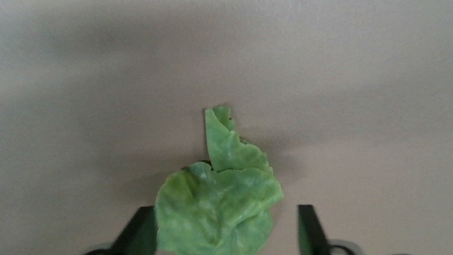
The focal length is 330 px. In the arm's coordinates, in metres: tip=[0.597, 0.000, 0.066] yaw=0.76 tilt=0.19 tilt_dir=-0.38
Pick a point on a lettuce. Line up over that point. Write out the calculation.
Lettuce: at (217, 218)
Spot straight below the gripper: (224, 158)
Gap right in the image ≈ -0.005 m
Gap up in the image ≈ -0.037 m
Image right, in the arm's axes = (cos(yaw), sin(yaw)) = (cos(0.76), sin(0.76)) = (0.725, 0.689)
Image up, in the arm's axes = (-sin(yaw), cos(yaw)) = (-0.689, 0.725)
Move = gap right * image right + gap up * image up = -0.005 * (0.725, 0.689) + (-0.037) * (-0.689, 0.725) = (0.022, -0.030) m
Target = tip + move = (0.597, 0.000) + (0.022, -0.030) = (0.619, -0.030) m
Distance to move = sqrt(0.022^2 + (-0.030)^2) = 0.037 m
Lined up before the move (within 0.02 m)? 0.037 >= 0.02, so no
